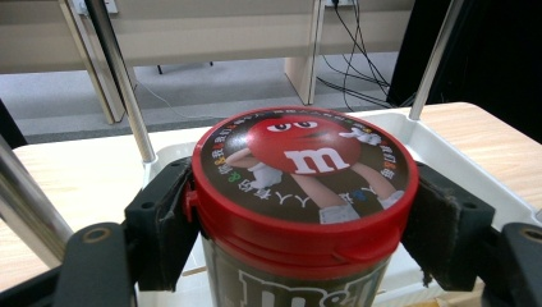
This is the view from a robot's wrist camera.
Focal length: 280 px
The estimated depth of pixel (376, 28) from the camera is 1.61 metres.
From the look of it, pixel (214, 26) is 1.44 metres from the camera.
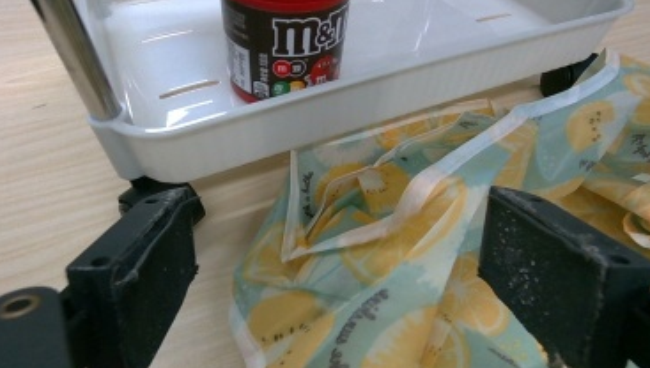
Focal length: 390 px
The estimated depth of pixel (261, 121) from the camera is 0.17 metres.
From the look of it, pixel (541, 96) is 0.30 metres from the camera.
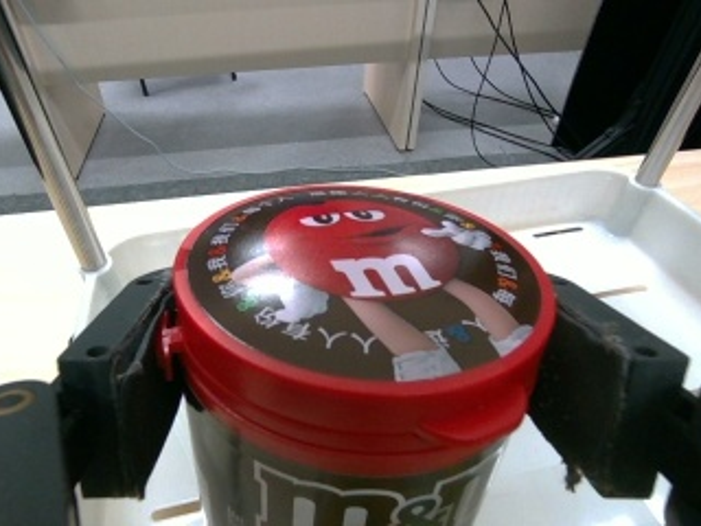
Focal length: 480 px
The estimated depth of pixel (31, 314) from the camera is 0.29 metres.
From the look of it, pixel (226, 492) is 0.08 metres from the camera.
